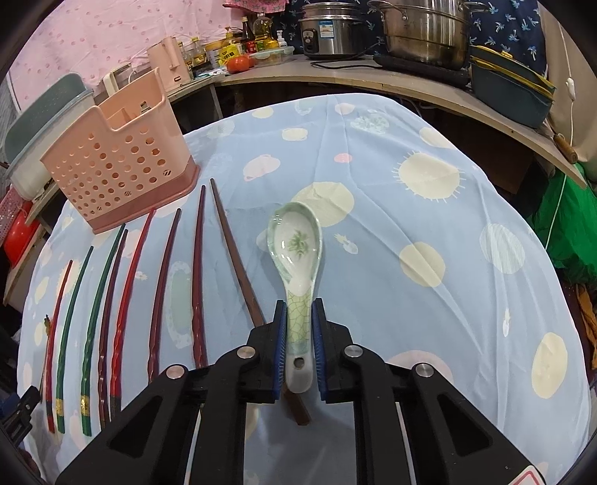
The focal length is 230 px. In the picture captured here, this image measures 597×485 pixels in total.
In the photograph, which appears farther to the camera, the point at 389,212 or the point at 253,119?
the point at 253,119

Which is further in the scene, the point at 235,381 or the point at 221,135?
the point at 221,135

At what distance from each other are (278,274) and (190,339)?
75 mm

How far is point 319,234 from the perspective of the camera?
15.0cm

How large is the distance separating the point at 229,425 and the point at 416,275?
0.133 m

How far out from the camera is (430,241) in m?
0.149

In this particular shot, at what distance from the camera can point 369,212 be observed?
17.2 centimetres

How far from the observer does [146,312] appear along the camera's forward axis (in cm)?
14.9

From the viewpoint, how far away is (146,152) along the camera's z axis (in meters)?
0.182

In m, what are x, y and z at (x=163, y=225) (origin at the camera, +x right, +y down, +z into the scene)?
(-0.140, -0.026, 0.206)

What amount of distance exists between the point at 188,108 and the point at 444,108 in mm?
874

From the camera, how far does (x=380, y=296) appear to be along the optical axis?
5.21 inches

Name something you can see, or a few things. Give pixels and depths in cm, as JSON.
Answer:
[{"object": "chopsticks", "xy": [161, 291], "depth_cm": 15.8}, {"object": "tablecloth", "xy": [392, 209], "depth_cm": 17.1}, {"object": "ceramic spoon", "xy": [297, 269], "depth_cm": 14.4}]

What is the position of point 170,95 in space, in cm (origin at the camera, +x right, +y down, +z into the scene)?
(-42.9, -51.2, 54.5)

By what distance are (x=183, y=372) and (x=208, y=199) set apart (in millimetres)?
190

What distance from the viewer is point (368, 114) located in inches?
10.65

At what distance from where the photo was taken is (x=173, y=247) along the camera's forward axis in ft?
0.608

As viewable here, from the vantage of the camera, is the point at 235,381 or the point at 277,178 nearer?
the point at 235,381
